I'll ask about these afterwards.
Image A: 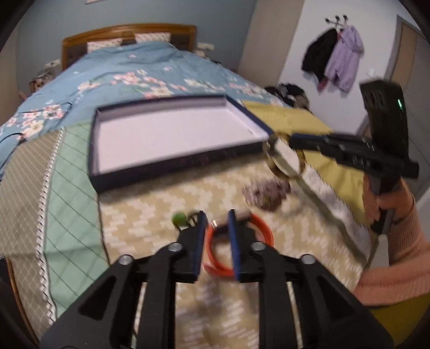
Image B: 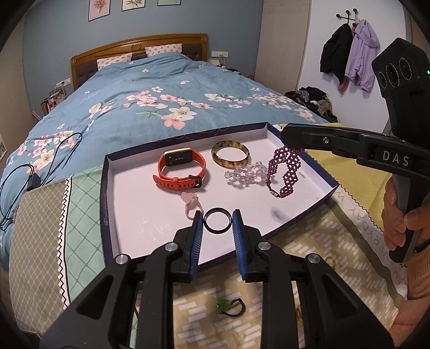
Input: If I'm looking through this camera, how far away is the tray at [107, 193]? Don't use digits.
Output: One hundred seventy-seven millimetres.
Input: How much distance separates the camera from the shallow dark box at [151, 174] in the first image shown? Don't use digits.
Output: One hundred ninety-four millimetres.
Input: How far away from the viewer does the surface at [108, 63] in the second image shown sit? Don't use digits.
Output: One thousand two hundred forty-nine millimetres.
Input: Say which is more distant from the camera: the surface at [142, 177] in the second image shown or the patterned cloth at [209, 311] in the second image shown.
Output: The surface at [142, 177] in the second image shown.
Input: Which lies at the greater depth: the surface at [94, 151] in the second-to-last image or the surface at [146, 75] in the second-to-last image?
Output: The surface at [146, 75] in the second-to-last image.
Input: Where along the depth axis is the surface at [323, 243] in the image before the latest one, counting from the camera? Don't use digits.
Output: One hundred seventy-four millimetres.
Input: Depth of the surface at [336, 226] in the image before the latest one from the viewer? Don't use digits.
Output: One hundred ninety-seven millimetres.
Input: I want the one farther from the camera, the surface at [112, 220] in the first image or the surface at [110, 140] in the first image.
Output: The surface at [110, 140] in the first image.
